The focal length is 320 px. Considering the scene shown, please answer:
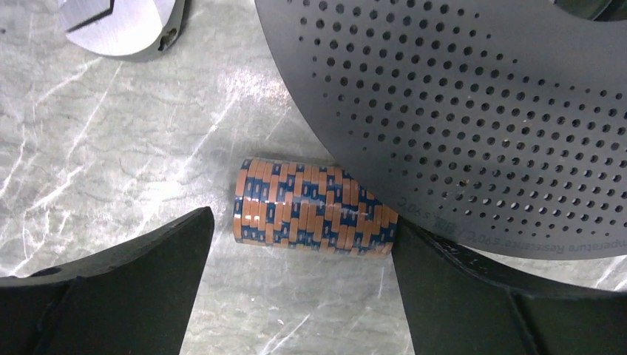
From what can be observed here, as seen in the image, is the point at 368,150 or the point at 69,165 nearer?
the point at 368,150

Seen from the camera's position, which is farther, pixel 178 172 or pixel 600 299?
pixel 178 172

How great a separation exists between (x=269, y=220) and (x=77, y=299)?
0.07 m

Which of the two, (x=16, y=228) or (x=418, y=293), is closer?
(x=418, y=293)

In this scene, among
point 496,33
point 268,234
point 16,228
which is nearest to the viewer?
point 496,33

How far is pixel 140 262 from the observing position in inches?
3.38

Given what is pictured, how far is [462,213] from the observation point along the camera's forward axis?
0.10m

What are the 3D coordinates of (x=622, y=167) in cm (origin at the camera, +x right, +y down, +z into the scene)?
(9.4, -0.4, 9.6)

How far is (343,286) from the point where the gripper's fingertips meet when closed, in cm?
6.0

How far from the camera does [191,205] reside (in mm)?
171

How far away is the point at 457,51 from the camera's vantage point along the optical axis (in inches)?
3.49

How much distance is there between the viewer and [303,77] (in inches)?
3.64

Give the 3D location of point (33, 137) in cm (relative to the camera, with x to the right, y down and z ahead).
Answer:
(-14.4, -2.1, 16.3)

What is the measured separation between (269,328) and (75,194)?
0.433 feet

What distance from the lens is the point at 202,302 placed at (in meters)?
0.19

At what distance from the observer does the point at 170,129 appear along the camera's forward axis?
161 millimetres

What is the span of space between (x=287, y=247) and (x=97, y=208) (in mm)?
112

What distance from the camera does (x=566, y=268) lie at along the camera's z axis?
178 millimetres

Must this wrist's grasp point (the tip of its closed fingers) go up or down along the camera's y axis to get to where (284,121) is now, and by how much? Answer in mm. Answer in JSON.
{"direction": "up", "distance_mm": 46}

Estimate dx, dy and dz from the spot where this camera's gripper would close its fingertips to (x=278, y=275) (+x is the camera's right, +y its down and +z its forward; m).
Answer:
(-0.013, 0.037, 0.032)

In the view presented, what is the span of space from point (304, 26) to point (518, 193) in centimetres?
8.3

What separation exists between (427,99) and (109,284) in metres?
0.10

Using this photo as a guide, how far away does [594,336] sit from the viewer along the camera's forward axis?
0.04m

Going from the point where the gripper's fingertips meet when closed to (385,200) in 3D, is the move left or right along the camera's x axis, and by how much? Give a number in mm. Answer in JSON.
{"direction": "right", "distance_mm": 29}

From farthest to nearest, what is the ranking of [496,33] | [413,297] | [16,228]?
[16,228], [413,297], [496,33]

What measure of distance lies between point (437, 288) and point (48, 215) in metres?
0.20

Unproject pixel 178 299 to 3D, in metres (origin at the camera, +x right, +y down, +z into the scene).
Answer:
(-0.047, 0.042, 0.111)
